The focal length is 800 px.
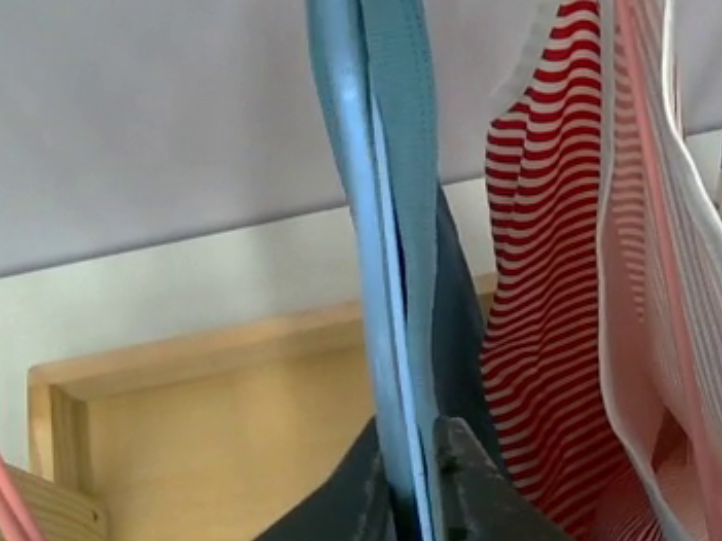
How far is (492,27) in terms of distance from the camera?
0.532m

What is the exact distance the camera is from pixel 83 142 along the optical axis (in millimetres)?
551

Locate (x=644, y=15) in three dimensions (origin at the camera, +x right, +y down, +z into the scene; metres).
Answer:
(0.086, -0.077, 0.241)

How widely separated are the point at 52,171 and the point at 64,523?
0.774ft

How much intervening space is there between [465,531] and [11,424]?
23.10 inches

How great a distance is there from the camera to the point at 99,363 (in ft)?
1.870

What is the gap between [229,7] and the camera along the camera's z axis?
475mm

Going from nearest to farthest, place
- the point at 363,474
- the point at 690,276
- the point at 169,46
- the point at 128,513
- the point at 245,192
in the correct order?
the point at 363,474, the point at 690,276, the point at 169,46, the point at 128,513, the point at 245,192

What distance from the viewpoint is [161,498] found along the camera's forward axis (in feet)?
1.857

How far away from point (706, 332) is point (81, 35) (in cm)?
39.2

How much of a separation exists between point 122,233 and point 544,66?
0.419 metres

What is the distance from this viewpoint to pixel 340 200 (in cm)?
67.3

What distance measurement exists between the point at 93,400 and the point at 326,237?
0.709ft

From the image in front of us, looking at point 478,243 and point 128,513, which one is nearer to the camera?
point 128,513

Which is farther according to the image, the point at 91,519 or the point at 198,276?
the point at 198,276

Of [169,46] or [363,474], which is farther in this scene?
[169,46]

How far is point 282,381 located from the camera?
0.600 meters

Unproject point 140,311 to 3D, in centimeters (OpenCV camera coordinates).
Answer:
(-17.0, 3.3, 64.1)

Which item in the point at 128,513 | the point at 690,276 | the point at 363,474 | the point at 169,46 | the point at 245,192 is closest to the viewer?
the point at 363,474

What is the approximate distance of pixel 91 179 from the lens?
1.919 ft

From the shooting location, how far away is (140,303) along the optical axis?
645 millimetres

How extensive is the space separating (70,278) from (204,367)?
14.9 cm

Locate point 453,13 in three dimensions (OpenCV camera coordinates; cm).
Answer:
(5.9, -16.1, 51.4)
